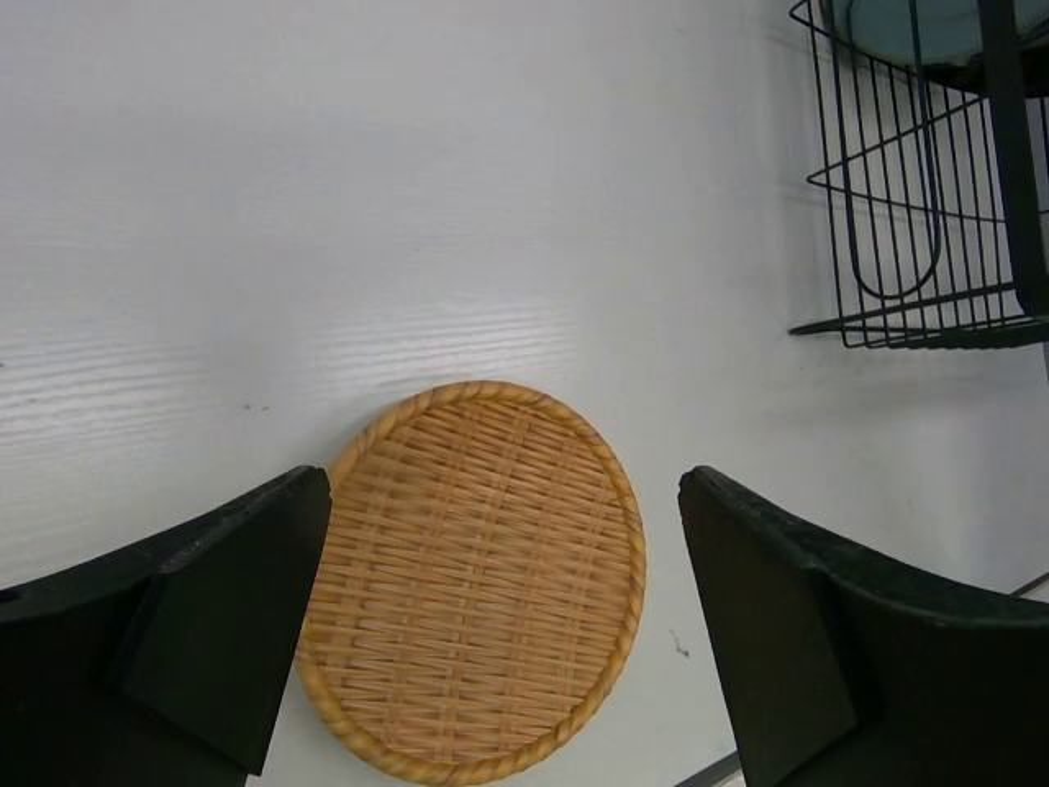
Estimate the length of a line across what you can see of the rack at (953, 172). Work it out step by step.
Physical size ≈ 22.1 cm
Opposite edges: (919, 33), (919, 346)
Size in the image = 346 - 33 = 313 px
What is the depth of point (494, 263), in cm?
32.0
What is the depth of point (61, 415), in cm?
22.6
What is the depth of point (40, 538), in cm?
22.0
